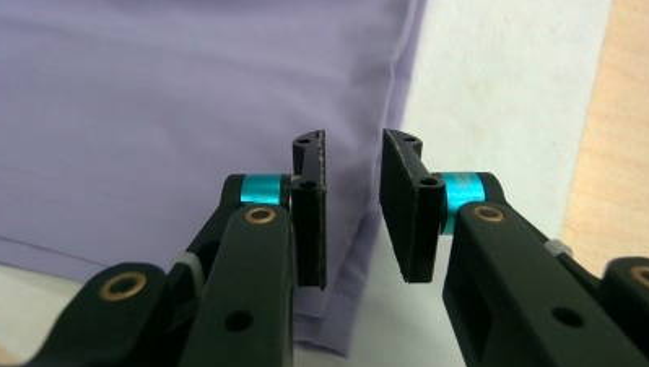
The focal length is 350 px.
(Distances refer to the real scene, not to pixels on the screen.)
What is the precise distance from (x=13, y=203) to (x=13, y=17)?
8.0 cm

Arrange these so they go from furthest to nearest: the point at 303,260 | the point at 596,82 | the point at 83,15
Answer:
the point at 596,82 > the point at 83,15 > the point at 303,260

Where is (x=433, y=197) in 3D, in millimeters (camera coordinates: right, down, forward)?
(24, 3, 79)

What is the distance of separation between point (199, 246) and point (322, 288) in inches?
1.32

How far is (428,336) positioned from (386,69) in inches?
3.79

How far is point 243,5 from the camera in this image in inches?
5.74

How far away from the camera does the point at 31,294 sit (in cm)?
11.0

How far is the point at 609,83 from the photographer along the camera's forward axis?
0.534ft

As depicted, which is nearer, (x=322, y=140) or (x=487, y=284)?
(x=487, y=284)

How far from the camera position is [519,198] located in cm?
12.1

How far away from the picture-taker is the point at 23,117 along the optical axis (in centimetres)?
12.1

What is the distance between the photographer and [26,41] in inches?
5.26

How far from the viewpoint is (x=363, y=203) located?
0.374 feet

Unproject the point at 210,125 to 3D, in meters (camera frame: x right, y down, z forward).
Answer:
(-0.040, -0.020, 0.123)

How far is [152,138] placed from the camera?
122mm

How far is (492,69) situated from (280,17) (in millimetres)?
91

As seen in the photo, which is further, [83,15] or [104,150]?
[83,15]

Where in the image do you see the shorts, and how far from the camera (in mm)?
(225,107), 126 mm
